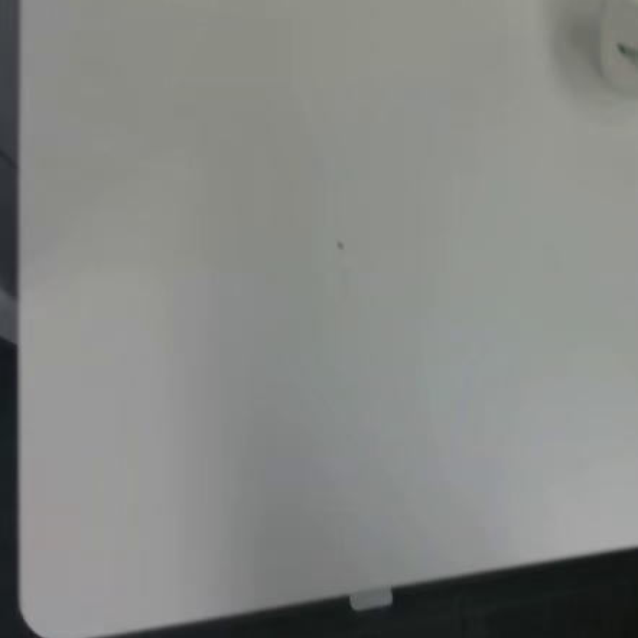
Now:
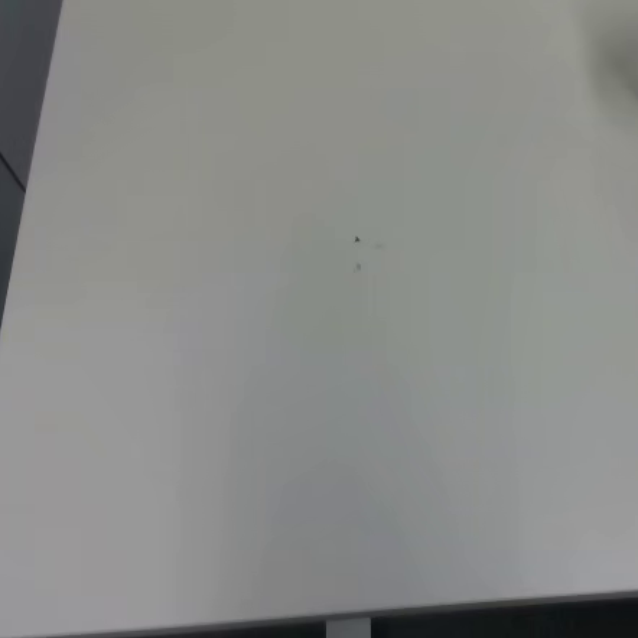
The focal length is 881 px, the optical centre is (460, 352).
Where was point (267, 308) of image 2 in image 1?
[266, 322]
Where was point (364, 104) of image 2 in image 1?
[333, 101]
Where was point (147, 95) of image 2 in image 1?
[120, 108]
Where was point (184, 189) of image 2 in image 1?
[171, 207]
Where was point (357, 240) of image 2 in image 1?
[339, 246]
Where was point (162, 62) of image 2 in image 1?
[129, 70]
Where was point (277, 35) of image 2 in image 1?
[239, 29]
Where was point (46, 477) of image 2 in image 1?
[92, 499]
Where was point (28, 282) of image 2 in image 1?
[40, 314]
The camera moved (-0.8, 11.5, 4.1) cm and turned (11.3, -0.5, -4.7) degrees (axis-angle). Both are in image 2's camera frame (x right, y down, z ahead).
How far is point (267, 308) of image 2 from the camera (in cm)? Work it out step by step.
Same point in image 1: (266, 322)
Lens distortion: small
Without the rotation = (266, 322) rotated by (-11.3, 0.5, 4.7) degrees = (268, 481)
Parallax in y = 481 - 308 = 173 px
Pixels from centre = 481 - 352 = 129 px
Depth = (focal length * move down - pixels from centre * move ahead) / parallax = (881 * 11.5 - 129 * 4.1) / 173 = (10131.5 - 528.9) / 173 = 9602.6 / 173 = 55.5 cm
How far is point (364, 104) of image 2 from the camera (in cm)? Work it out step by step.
Same point in image 1: (333, 101)
Lens distortion: small
Without the rotation = (333, 101) rotated by (-11.3, 0.5, 4.7) degrees = (359, 272)
Parallax in y = 272 - 104 = 168 px
Pixels from centre = 272 - 352 = -80 px
Depth = (focal length * move down - pixels from centre * move ahead) / parallax = (881 * 11.5 - (-80) * 4.1) / 168 = (10131.5 - (-328)) / 168 = 10459.5 / 168 = 62.3 cm
